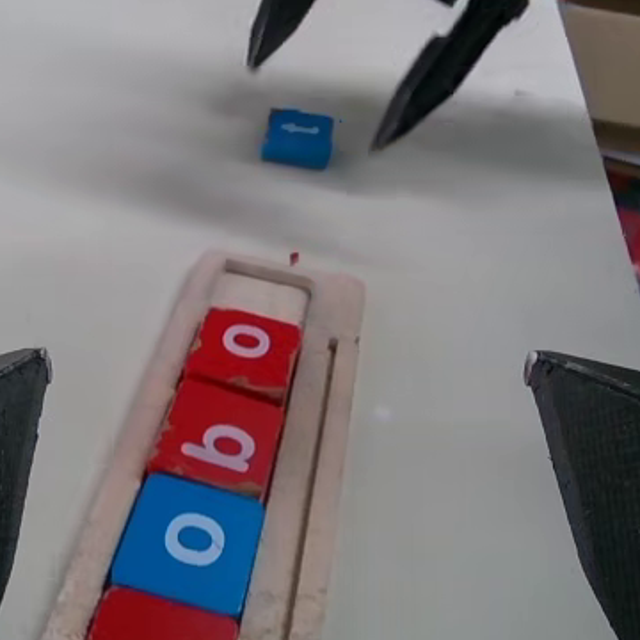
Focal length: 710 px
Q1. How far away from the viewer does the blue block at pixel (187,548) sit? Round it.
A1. 17 centimetres.

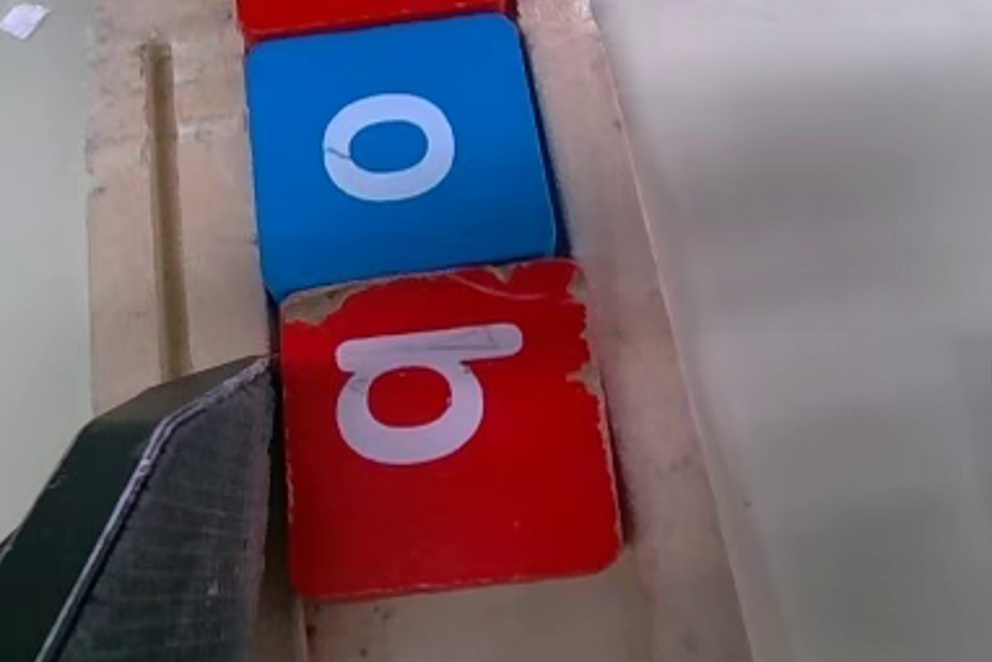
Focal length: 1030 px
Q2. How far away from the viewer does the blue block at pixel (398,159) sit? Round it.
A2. 11 centimetres.

